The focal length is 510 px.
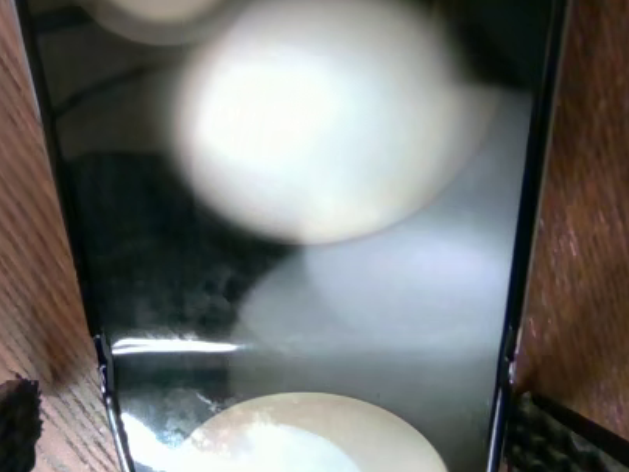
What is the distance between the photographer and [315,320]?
8.3cm

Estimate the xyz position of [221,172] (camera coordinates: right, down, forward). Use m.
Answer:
(-0.014, -0.009, 0.073)

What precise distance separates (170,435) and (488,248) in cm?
6.5

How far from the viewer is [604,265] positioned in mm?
89

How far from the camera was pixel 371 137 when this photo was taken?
0.233 ft

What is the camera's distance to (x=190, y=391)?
0.290 feet

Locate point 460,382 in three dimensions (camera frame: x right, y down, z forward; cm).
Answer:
(2.5, 2.5, 8.8)

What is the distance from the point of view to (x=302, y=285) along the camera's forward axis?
0.080 m

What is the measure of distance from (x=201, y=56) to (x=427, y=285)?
0.047 m

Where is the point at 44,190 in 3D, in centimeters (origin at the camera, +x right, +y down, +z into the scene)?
(-4.5, -0.8, 8.2)

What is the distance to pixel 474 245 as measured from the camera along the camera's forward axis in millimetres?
78

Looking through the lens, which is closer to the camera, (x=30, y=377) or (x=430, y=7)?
(x=430, y=7)

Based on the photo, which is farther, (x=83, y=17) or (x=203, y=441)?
(x=203, y=441)

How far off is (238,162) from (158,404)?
4.8cm

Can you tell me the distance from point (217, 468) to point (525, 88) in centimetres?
8.3

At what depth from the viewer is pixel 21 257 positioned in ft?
0.285

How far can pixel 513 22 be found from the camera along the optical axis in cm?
6.6

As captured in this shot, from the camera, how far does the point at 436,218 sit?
0.076 meters

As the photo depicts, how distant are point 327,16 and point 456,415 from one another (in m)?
0.069

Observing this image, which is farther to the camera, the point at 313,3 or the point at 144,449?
the point at 144,449

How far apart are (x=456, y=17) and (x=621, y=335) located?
0.066 meters
